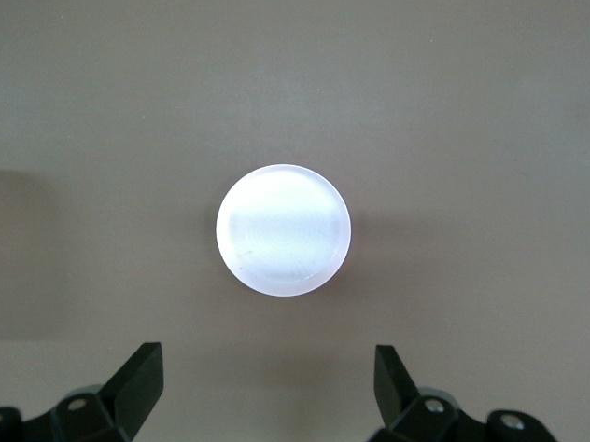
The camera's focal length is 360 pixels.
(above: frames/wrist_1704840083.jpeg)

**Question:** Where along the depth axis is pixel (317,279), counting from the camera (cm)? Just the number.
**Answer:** 51.4

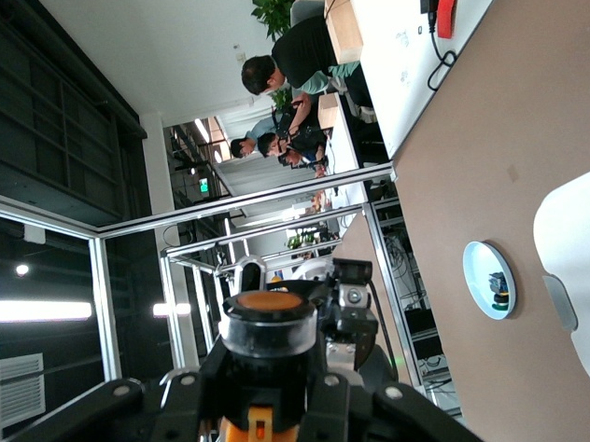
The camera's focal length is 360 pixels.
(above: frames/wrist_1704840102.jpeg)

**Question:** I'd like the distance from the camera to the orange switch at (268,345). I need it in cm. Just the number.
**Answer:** 13.2

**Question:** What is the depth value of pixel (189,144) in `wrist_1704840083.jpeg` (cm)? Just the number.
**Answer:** 50.0

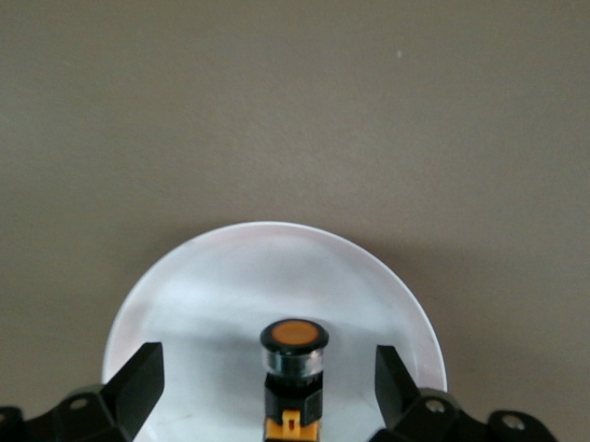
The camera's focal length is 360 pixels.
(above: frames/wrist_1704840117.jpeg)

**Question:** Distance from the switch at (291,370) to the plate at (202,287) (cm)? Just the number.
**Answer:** 7.1

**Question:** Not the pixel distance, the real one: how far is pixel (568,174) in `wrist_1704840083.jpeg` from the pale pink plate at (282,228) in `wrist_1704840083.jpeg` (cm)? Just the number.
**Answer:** 40.5

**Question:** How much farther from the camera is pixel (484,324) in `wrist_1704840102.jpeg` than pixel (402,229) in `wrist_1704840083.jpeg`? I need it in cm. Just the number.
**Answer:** 41.3

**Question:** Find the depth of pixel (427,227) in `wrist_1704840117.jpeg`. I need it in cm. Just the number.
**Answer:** 20.1

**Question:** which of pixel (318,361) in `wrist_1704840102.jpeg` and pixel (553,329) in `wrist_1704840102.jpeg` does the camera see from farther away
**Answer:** pixel (553,329) in `wrist_1704840102.jpeg`

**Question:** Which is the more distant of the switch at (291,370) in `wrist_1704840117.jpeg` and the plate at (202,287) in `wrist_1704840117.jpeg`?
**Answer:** plate

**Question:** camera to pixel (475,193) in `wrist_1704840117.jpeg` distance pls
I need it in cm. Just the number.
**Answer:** 19.9

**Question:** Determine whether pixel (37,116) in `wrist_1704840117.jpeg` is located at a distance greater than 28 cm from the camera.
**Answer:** no

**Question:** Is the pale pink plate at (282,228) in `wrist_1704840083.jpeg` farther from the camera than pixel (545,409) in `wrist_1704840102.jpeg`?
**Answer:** no

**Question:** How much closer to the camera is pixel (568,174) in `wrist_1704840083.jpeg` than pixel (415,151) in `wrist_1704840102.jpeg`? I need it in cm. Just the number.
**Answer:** 63.2

